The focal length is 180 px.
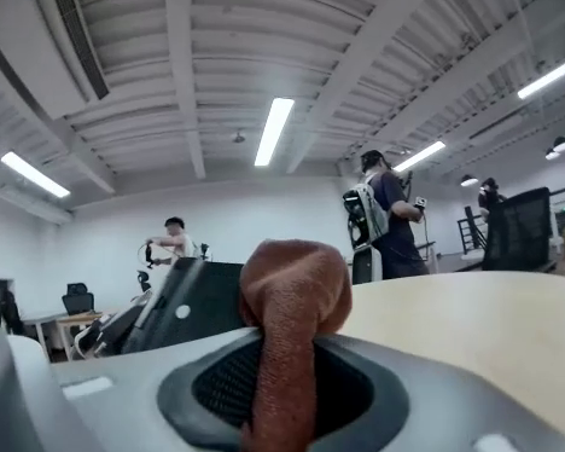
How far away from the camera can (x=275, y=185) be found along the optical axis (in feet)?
12.67

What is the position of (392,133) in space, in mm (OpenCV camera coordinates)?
(2131, -1835, 3043)

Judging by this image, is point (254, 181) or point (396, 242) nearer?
point (396, 242)

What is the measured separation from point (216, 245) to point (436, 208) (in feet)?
20.87

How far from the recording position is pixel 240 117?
8.276 ft

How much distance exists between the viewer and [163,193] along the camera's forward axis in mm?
3163

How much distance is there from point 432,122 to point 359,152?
1.78 m

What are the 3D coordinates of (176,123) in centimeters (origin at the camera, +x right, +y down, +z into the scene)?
(-154.4, -151.7, 229.9)

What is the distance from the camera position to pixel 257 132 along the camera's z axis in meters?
2.93

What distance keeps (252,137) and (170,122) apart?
135.2cm

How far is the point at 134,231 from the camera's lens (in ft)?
9.33

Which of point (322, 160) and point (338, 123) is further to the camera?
point (322, 160)

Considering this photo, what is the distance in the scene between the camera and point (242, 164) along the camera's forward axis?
3.74m

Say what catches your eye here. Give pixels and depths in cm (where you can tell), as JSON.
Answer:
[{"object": "calculator", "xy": [182, 301], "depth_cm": 14.8}, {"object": "cloth", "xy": [291, 329]}]

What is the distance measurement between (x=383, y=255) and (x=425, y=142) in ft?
14.69

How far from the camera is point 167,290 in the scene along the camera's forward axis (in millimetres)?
159

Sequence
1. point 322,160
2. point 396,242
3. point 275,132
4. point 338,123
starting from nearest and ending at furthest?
1. point 396,242
2. point 275,132
3. point 338,123
4. point 322,160

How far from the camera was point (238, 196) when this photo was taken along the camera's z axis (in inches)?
140.66
